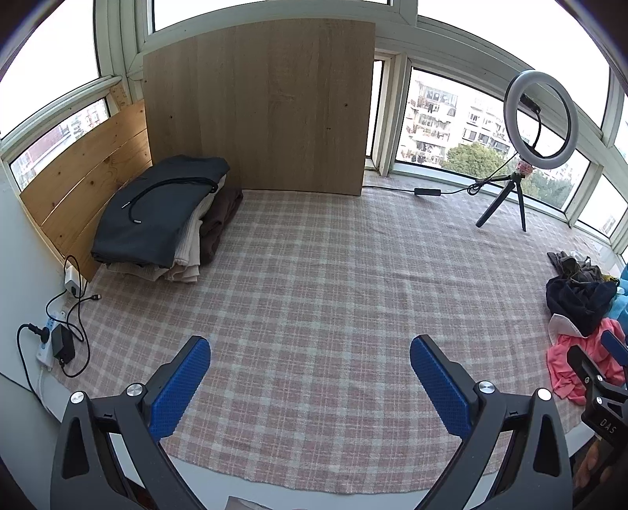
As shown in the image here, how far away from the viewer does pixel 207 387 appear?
27.0 centimetres

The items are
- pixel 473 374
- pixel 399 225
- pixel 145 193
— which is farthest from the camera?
pixel 399 225

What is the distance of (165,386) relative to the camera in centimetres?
6.5

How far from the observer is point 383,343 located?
1.039 ft

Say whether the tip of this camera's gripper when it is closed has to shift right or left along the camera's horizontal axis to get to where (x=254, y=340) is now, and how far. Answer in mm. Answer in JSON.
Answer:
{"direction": "left", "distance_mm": 79}

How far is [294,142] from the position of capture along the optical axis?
469 mm

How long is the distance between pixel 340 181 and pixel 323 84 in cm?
22.4

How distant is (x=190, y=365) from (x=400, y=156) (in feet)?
2.294

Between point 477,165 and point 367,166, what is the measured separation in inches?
14.49

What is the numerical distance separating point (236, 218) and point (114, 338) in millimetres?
340

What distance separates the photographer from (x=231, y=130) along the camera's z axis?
1.496 feet

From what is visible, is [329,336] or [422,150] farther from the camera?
[422,150]

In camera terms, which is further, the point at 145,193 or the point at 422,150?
the point at 422,150

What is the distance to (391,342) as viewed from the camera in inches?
12.50

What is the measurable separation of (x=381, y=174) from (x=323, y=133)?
221 millimetres

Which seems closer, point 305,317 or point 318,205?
point 305,317

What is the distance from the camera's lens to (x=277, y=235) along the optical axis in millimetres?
449

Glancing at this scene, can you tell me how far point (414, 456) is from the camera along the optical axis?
0.210 m

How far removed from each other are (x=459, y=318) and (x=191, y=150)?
66.7cm

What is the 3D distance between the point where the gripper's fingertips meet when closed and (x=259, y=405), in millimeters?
203

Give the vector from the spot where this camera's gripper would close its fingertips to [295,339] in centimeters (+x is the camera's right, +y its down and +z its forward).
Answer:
(-2.1, 6.8, 19.0)

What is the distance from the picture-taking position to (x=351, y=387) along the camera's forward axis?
0.913ft

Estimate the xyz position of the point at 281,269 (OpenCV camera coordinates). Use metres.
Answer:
(-0.049, 0.007, 0.399)

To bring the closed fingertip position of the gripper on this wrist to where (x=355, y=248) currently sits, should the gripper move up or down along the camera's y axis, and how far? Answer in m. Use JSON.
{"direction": "up", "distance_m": 0.066}

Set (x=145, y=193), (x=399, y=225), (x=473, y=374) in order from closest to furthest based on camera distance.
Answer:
(x=473, y=374) < (x=145, y=193) < (x=399, y=225)

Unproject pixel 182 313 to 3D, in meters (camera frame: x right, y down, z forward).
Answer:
(-0.203, 0.076, 0.339)

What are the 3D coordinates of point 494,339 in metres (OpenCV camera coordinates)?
(0.312, 0.126, 0.306)
